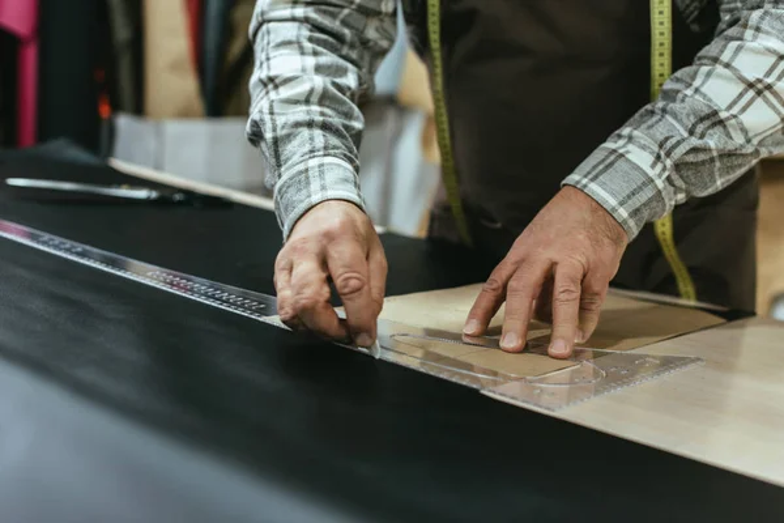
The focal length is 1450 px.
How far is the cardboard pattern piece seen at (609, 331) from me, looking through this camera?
Around 140 centimetres.
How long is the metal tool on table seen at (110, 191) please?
It comes to about 31 centimetres.
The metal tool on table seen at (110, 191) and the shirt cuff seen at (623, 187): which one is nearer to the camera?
It's the shirt cuff.
